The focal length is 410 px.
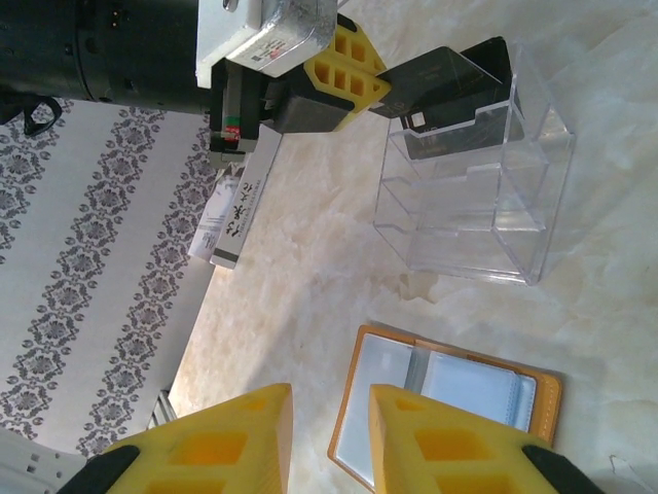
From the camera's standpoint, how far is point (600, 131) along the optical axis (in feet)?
0.730

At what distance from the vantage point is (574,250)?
212mm

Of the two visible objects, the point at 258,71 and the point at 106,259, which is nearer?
the point at 258,71

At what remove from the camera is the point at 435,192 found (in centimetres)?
31.7

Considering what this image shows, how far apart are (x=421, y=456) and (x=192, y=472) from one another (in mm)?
34

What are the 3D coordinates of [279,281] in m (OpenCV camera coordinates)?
(-0.061, 0.037, 0.498)

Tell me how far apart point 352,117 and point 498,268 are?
0.126 m

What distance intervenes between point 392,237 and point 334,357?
116 mm

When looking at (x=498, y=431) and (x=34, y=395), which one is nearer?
(x=498, y=431)

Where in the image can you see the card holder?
[452,396]

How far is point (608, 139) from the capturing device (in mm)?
218

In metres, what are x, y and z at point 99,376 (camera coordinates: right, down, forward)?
(-0.404, 0.219, 0.704)

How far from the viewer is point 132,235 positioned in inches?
28.49

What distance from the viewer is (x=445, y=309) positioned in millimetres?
271

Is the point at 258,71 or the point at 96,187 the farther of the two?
the point at 96,187

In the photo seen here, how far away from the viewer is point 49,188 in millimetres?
656

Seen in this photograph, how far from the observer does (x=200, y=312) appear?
720 mm

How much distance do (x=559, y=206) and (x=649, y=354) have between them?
0.090 meters
